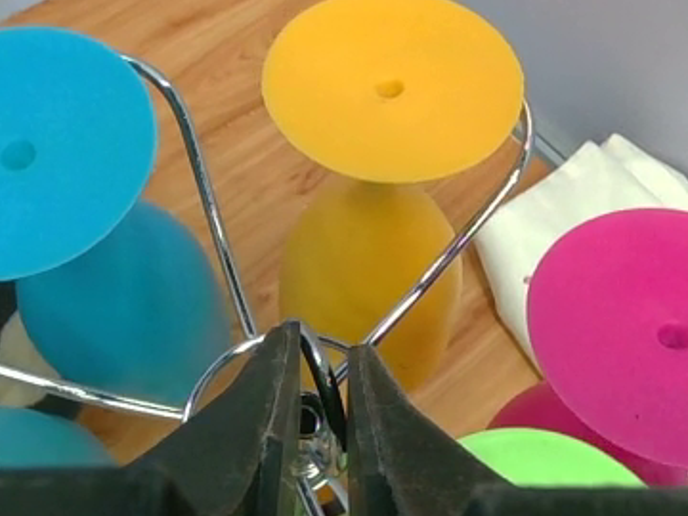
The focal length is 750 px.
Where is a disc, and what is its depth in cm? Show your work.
Position in the image: (390, 85)
Edge pixels: (262, 86), (522, 86)
Size in pixels = 522 - 262 = 260 px
Real size ~ 7.5 cm
Depth = focal length * real size / size in pixels = 750 * 7.5 / 260 = 21.6 cm
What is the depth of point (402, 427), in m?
0.098
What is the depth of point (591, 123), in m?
0.659
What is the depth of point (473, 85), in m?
0.215
